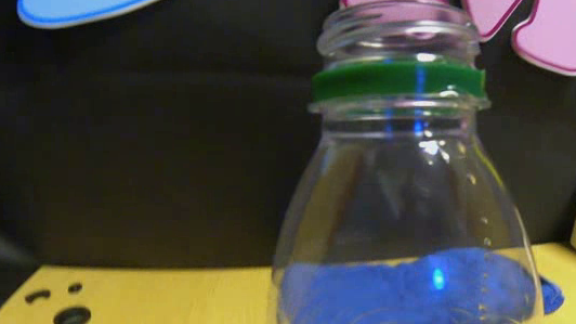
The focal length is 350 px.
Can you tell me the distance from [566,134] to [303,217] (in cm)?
47.9

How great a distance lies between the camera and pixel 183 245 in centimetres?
38.0

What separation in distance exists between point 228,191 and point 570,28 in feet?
1.584

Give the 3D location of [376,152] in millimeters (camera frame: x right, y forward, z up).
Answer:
(20, 78, 3)

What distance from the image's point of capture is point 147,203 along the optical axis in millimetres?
362

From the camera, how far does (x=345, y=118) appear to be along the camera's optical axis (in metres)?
0.083

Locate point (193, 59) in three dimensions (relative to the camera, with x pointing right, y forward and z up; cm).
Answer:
(-10.1, 32.3, 11.5)

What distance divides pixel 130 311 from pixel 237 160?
207 mm

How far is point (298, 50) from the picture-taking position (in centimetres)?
32.7

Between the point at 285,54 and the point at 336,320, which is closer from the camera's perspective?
the point at 336,320

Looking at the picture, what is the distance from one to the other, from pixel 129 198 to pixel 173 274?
11.2 centimetres

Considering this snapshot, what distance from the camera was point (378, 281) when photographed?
6.9 cm

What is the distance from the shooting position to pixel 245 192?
36.4 cm

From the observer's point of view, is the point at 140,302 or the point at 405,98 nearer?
the point at 405,98

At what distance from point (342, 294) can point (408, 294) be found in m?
0.015

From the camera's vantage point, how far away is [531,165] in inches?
14.91

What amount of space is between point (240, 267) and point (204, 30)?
0.293 metres

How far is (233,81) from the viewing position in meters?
0.333

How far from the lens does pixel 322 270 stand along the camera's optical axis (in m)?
0.074

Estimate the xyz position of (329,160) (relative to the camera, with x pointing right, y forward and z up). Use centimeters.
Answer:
(1.0, 8.3, 0.0)

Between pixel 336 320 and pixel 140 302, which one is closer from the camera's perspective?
pixel 336 320
